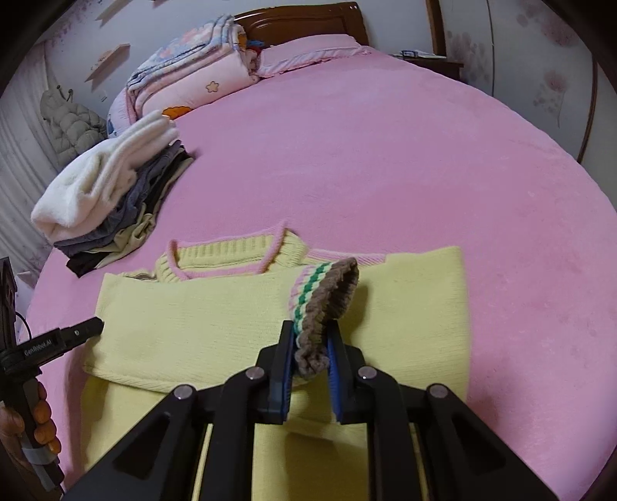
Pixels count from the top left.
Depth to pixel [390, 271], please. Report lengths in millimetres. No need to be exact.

141

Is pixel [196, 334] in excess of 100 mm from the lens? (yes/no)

Yes.

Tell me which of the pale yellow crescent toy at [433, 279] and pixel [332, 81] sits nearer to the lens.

Not in the image.

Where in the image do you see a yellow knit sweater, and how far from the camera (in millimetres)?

[216, 315], 158 mm

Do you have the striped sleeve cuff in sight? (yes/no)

Yes.

